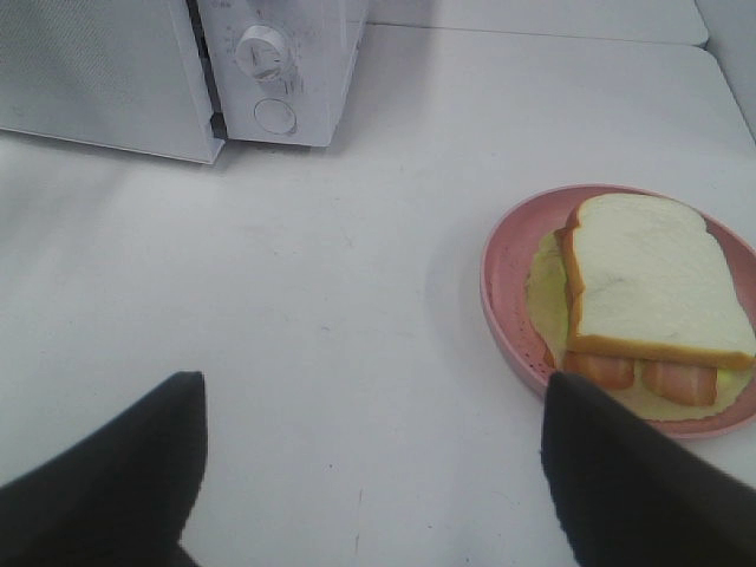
Measured in the wrist cam image, the microwave seen at 161,77's vertical distance from the end effector's aim line is 1.6 in up.
Between the sandwich seen at 633,307 and the pink plate seen at 539,215, the end-of-arm tool is nearest to the sandwich.
Relative to the gripper, the microwave seen at 161,77 is on the left.
Only counting the approach direction, the microwave seen at 161,77 is forward of the fingertip plane by 16.0 in.
The approach-axis offset between the TCP and the round button seen at 274,115 is 16.2 in.
To aim the arm at the round button seen at 274,115, jog it 3.1 in left and 0.4 in up.
